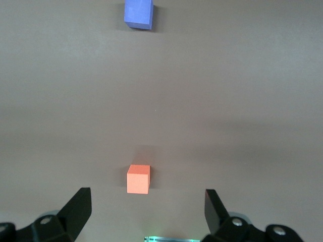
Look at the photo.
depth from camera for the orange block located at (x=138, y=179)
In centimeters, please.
56.1

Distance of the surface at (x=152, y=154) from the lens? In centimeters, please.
59.9

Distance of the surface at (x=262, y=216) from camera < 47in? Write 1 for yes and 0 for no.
1

